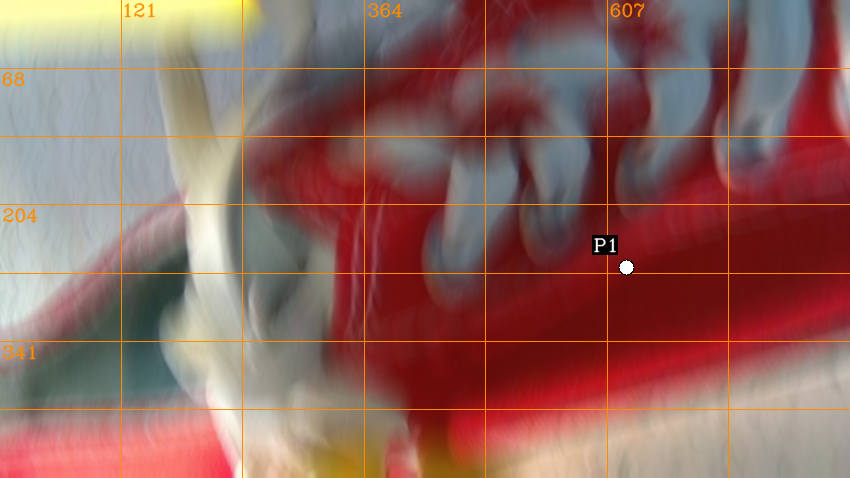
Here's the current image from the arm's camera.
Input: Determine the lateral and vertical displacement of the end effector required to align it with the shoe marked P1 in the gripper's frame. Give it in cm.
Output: Right by 3.4 cm; up by 3.2 cm.
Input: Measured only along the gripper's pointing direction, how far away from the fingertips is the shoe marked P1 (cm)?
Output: Roughly 1.1 cm.
